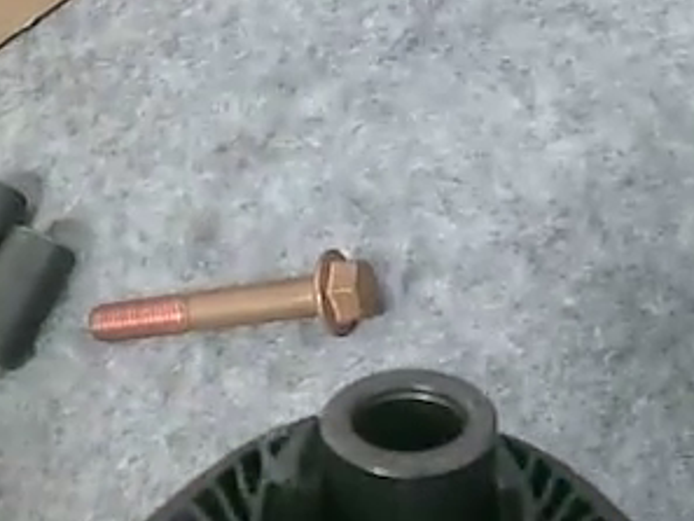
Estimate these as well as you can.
(1) What's the distance from my viewpoint to the spot at pixel [143, 188]?
Solution: 297 mm.
(2) Distance between the spot at pixel [339, 120] and the spot at pixel [143, 188] please
Solution: 58 mm.
(3) Is the camera more than 200 mm away from the spot at pixel [496, 162]?
Solution: Yes.
(4) Hey, which is nearer the camera, the spot at pixel [43, 73] or the spot at pixel [564, 290]?
Solution: The spot at pixel [564, 290].
(5) Distance of the spot at pixel [564, 290] relative to the spot at pixel [547, 99]?
Solution: 53 mm.
(6) Give the depth of the spot at pixel [155, 307] relative to the camera.
Solution: 268 mm.
(7) Compute the depth of the spot at pixel [547, 99] in camera coordinates.
Solution: 263 mm.
(8) I'm wondering how far the spot at pixel [155, 307] is from the spot at pixel [496, 162].
Solution: 92 mm.
